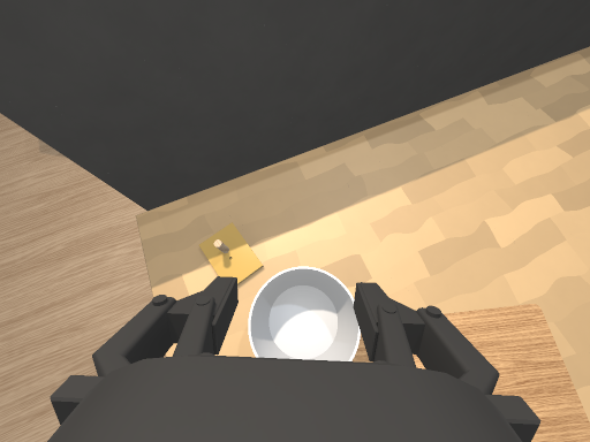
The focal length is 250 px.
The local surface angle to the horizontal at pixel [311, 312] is 0 deg.
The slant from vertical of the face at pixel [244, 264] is 90 deg.
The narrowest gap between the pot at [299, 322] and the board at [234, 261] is 0.051 m.
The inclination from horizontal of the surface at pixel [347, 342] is 82 deg.
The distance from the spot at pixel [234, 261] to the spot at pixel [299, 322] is 0.153 m.
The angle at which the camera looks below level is 70 deg.
